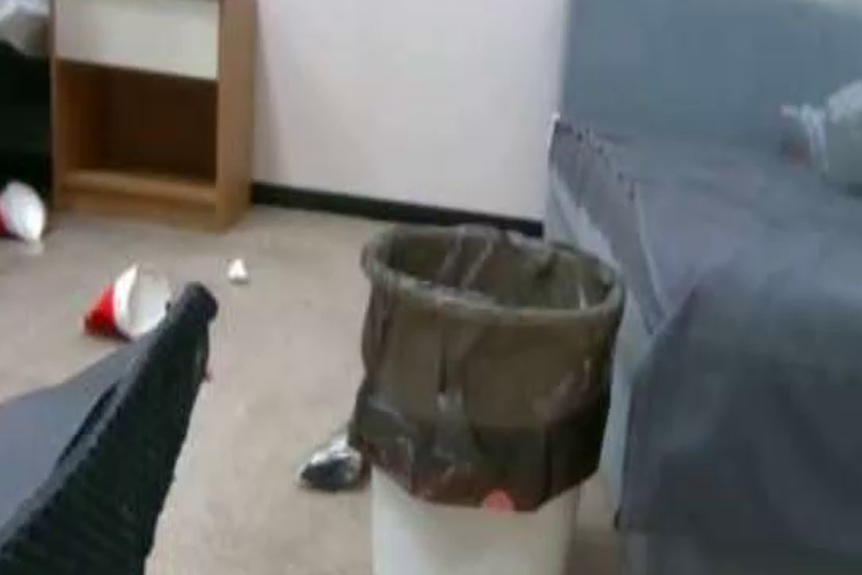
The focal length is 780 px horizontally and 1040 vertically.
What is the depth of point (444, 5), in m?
1.951
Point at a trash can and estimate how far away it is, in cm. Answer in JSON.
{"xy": [492, 323], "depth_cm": 61.7}
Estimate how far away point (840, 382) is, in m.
0.670
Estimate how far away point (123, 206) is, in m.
1.777
